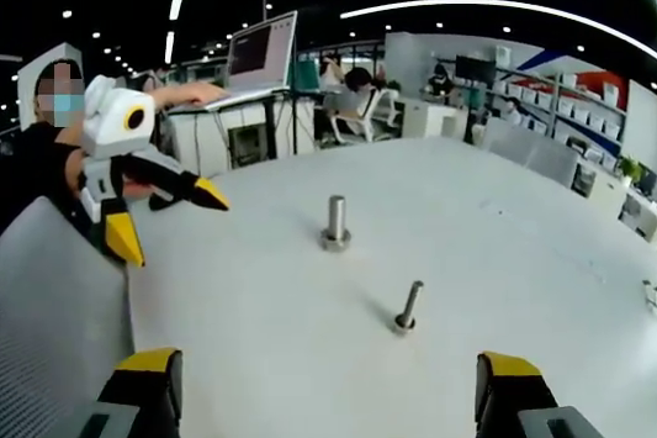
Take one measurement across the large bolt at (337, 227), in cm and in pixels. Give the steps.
Physical span ~ 6.3 cm
Opposite edges: (332, 250), (344, 200)
Span in the image = sqrt((344 - 332)**2 + (250 - 200)**2) = 51 px
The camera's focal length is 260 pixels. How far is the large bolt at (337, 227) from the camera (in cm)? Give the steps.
Distance = focal length * physical span / span in the image = 260 * 6.3 / 51 = 32.1 cm
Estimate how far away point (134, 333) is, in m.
0.210
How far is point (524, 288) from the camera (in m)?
0.253
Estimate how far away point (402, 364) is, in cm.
19.3
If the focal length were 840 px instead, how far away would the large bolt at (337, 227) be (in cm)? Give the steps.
Distance = focal length * physical span / span in the image = 840 * 6.3 / 51 = 103.8 cm
